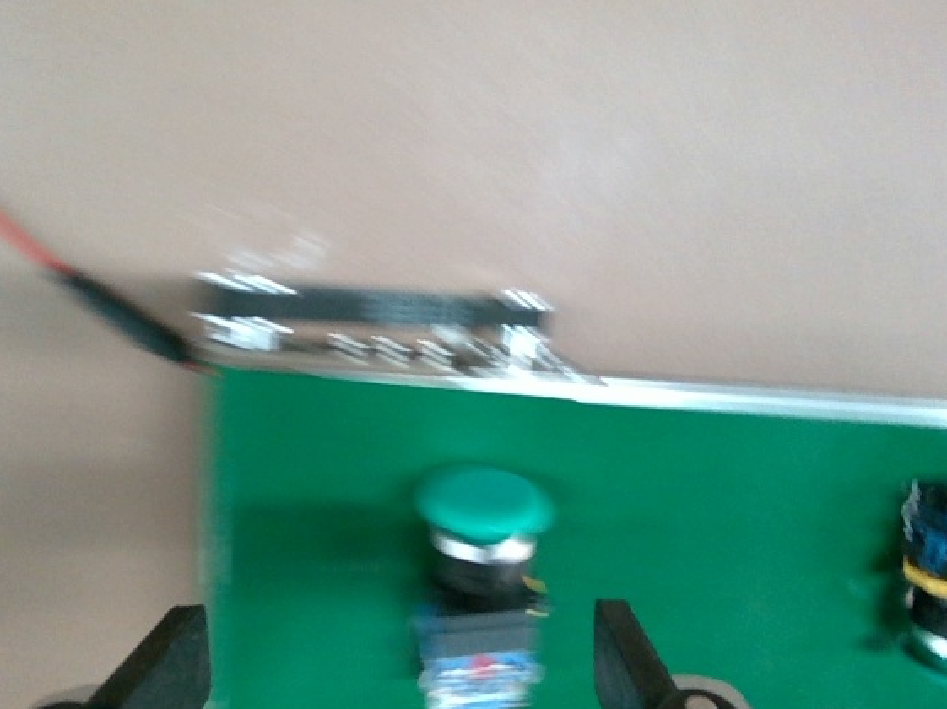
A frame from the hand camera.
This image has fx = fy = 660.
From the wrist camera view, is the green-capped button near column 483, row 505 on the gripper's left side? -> No
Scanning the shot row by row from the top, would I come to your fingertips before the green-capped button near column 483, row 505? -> No
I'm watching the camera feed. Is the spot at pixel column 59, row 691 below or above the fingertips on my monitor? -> Below
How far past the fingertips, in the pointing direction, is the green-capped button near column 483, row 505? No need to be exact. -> 2 in
